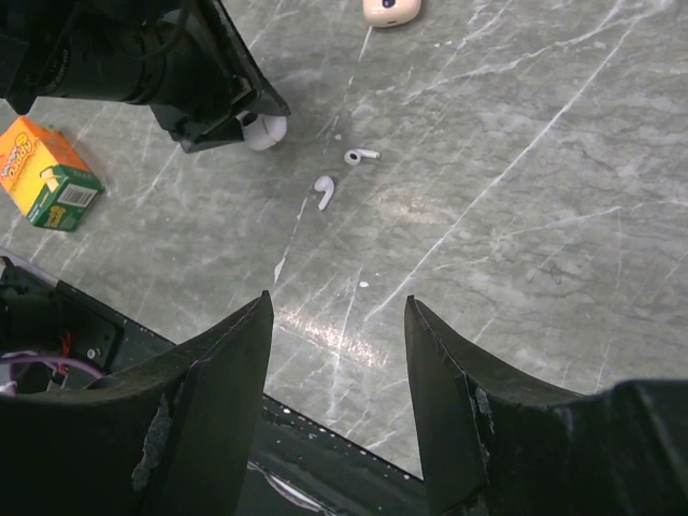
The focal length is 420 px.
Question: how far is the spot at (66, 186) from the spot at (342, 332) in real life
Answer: Close to 34.1 centimeters.

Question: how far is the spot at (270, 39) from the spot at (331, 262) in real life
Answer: Close to 24.6 centimeters.

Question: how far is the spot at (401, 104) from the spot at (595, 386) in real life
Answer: Close to 28.4 centimeters.

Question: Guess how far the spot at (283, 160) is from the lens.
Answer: That's 42.1 centimeters.

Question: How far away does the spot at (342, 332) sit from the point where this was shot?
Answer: 38.6 centimeters from the camera.

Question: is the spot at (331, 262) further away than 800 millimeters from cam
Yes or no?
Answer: No.

